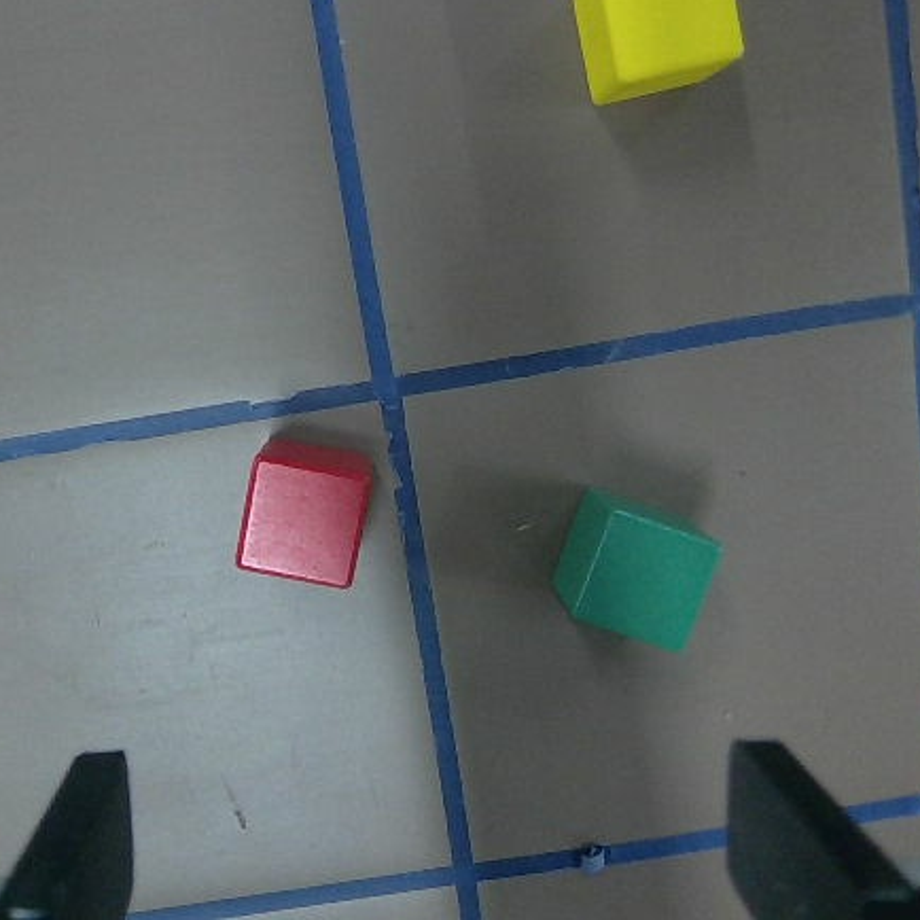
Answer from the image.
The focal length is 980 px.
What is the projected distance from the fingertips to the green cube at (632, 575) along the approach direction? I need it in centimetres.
Around 24.0 centimetres to go.
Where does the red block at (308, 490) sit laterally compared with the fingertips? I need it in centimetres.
Approximately 2.7 centimetres left.
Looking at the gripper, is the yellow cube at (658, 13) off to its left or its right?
From what I can see, right.
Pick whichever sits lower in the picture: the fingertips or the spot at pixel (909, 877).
The spot at pixel (909, 877) is lower in the picture.
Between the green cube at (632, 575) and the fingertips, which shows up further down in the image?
In the image, the fingertips appear further down.
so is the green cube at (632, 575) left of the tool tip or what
No.
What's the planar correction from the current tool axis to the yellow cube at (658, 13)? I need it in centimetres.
Shift 10.8 centimetres right and 18.8 centimetres up.
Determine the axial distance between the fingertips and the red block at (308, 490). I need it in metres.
Around 0.238 metres to go.
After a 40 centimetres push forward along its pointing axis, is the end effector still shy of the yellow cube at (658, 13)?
No.
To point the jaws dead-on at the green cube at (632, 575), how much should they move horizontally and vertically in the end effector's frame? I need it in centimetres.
It's 10.6 centimetres right and 3.4 centimetres down in the gripper's frame.
